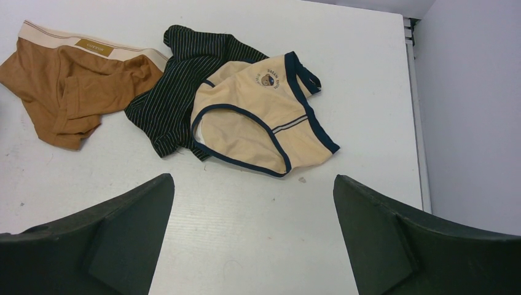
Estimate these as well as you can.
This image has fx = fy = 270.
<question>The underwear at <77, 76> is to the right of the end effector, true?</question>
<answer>no</answer>
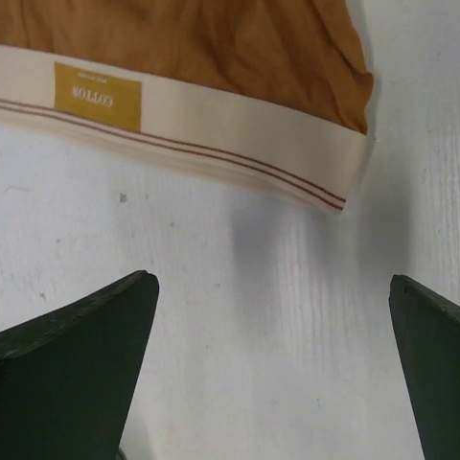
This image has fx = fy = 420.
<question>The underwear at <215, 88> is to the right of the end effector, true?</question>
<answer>no</answer>
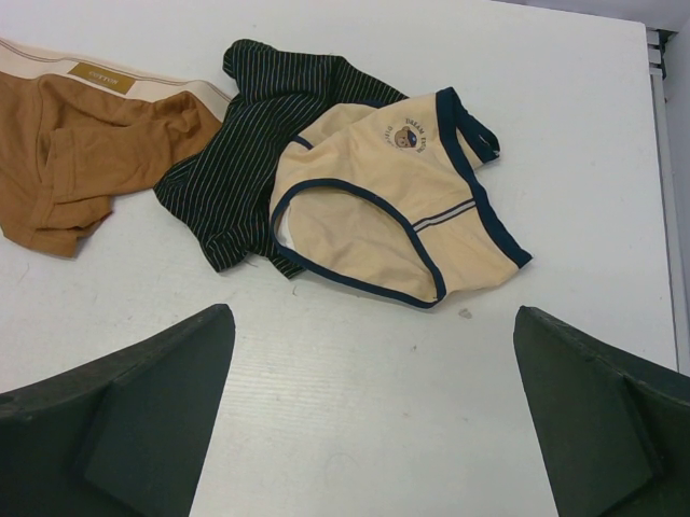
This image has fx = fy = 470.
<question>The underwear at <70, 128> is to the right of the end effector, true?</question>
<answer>no</answer>
